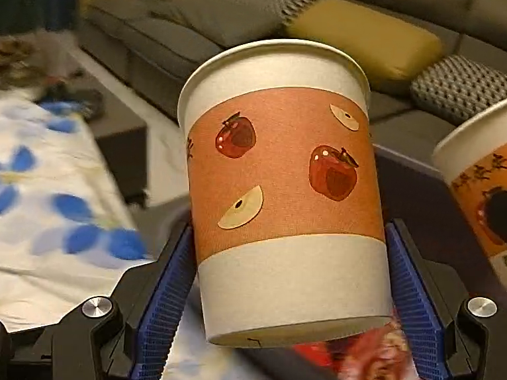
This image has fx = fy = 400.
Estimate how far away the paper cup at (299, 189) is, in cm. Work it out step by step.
Physical size ≈ 5.1 cm
Endpoints: (191, 203), (377, 180)
Size in the image = √((377 - 191)² + (203 - 180)²) = 187 px
Distance = focal length × physical size / size in the image = 400 × 5.1 / 187 = 10.9 cm
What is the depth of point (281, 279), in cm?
8.5
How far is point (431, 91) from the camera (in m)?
1.391
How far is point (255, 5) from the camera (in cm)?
189.0
